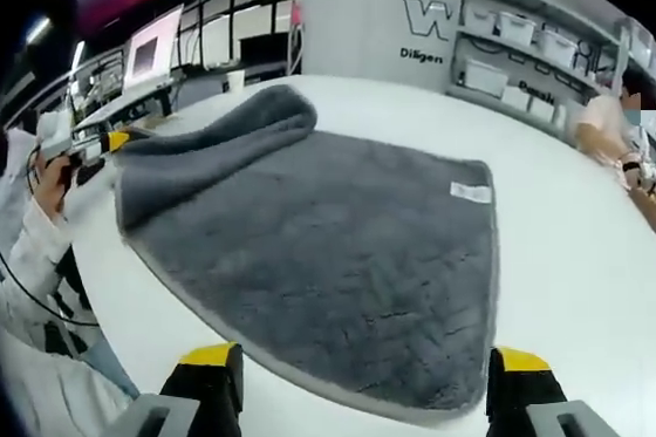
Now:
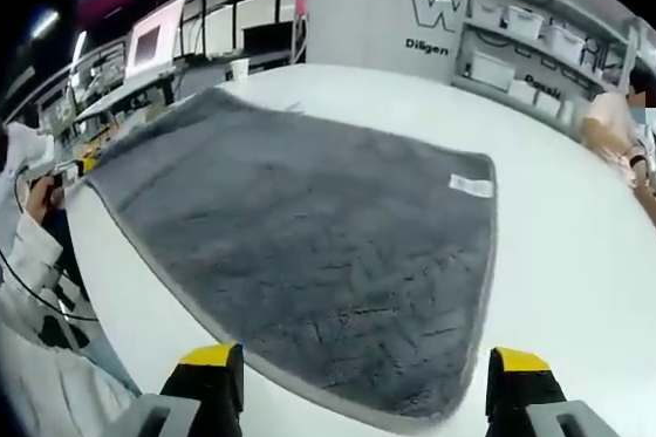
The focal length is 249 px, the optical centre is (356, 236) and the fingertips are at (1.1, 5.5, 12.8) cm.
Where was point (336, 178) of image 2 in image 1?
[344, 188]
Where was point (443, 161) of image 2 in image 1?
[442, 169]
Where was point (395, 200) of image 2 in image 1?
[399, 209]
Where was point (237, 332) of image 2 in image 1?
[264, 343]
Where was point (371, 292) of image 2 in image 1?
[393, 296]
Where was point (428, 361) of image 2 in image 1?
[451, 357]
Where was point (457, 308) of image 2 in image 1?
[471, 307]
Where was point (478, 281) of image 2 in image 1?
[486, 281]
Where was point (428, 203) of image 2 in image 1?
[432, 210]
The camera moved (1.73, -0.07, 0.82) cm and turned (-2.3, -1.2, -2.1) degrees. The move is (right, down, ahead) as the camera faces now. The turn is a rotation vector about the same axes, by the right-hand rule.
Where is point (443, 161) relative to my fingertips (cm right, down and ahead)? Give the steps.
Same point in image 1: (442, 169)
Lens distortion: small
Without the rotation = (442, 169) rotated by (2.3, 1.2, 2.1) degrees = (452, 161)
Parallax in x = 452 − 443 = 9 px, too small to triangulate
Depth by eye ≈ 30.2 cm
Right of the camera ≈ 11.4 cm
Down from the camera ≈ -9.8 cm
From the fingertips = (right, down, depth) − fingertips = (11.4, -9.8, 30.2) − (1.1, 5.5, 12.8) = (10.3, -15.3, 17.4) cm
Would closing now pinch that exact spot? no
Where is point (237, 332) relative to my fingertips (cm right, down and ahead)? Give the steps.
Same point in image 1: (264, 343)
Lens distortion: too large to triangulate
Depth by eye ≈ 14.0 cm
Right of the camera ≈ -7.8 cm
Down from the camera ≈ 6.3 cm
From the fingertips = (right, down, depth) − fingertips = (-7.8, 6.3, 14.0) − (1.1, 5.5, 12.8) = (-8.9, 0.8, 1.2) cm
Would closing now pinch that exact spot? no
